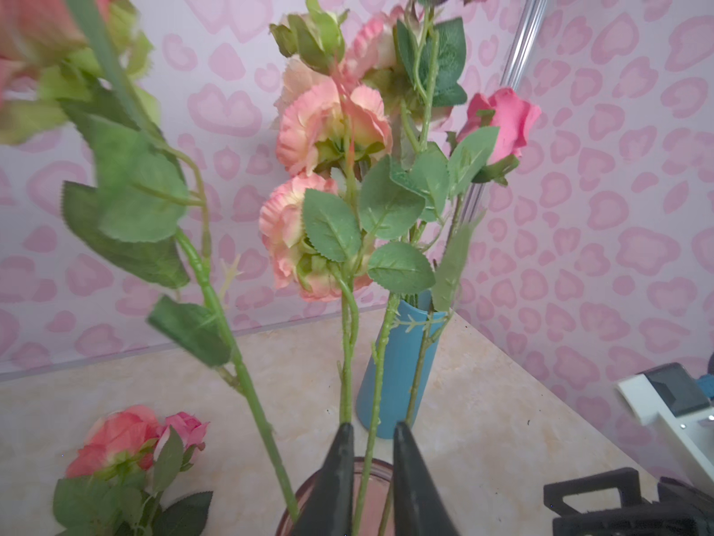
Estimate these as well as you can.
**Question:** From the camera's point of view, is the spot at pixel (406, 268) more than 10cm away? (Y/N)
**Answer:** Y

**Question:** Of the two, the spot at pixel (410, 486) and the spot at pixel (609, 69), which is closest to the camera?
**Answer:** the spot at pixel (410, 486)

**Question:** Which is nearer to the camera, would you say: the spot at pixel (222, 117) or the spot at pixel (595, 127)?
**Answer:** the spot at pixel (222, 117)

**Question:** Which is the far one, the spot at pixel (23, 457) or the spot at pixel (601, 29)?
**Answer:** the spot at pixel (601, 29)

